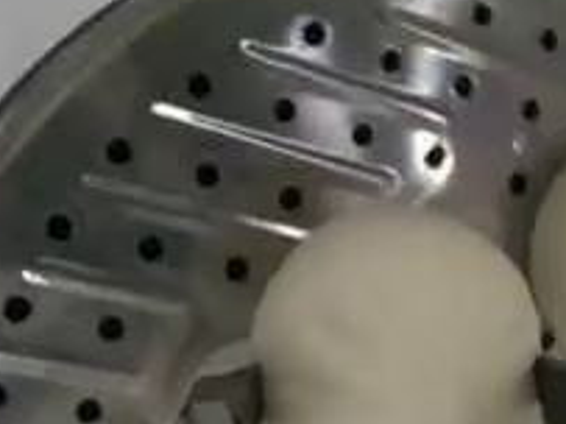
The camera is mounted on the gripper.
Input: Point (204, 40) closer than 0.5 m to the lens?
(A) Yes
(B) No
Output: A
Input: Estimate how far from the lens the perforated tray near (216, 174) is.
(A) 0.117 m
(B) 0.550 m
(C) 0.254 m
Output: C
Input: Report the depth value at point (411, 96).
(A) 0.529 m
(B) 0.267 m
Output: B
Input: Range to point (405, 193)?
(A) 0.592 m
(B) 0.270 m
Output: B
